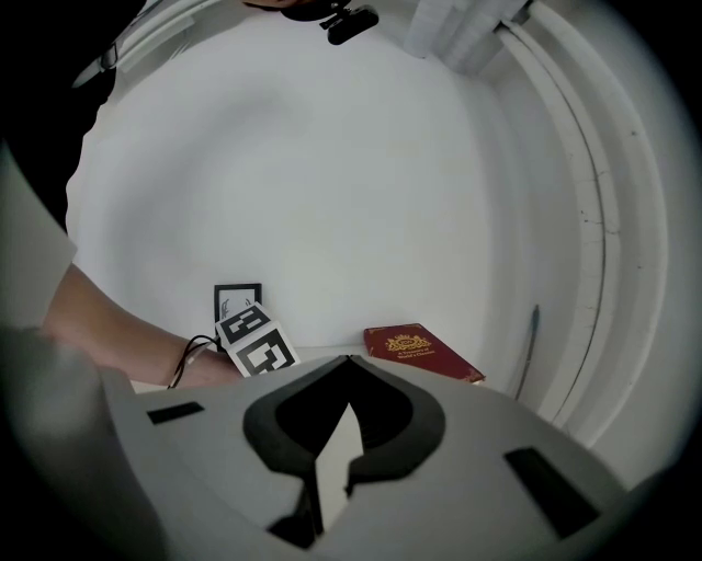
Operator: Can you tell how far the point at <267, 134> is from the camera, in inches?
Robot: Approximately 15.2 in
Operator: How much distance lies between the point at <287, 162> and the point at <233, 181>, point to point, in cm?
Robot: Approximately 17.8 cm
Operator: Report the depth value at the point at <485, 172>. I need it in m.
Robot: Approximately 0.449 m
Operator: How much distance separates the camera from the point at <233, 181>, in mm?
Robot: Approximately 395 mm
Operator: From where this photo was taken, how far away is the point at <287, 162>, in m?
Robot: Approximately 0.405 m
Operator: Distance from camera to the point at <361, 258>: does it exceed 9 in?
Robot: Yep
